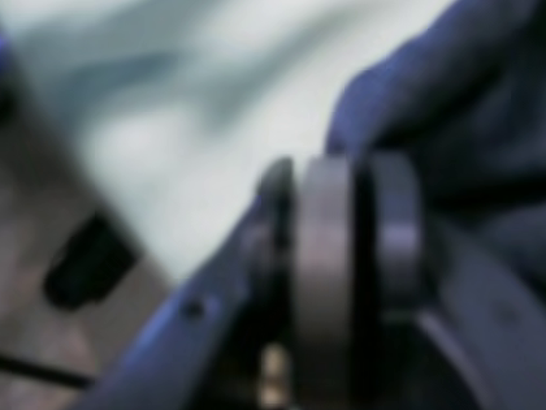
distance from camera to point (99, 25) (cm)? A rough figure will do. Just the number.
36

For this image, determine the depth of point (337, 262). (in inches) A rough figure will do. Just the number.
3

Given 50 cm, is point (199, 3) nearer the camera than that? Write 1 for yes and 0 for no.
1

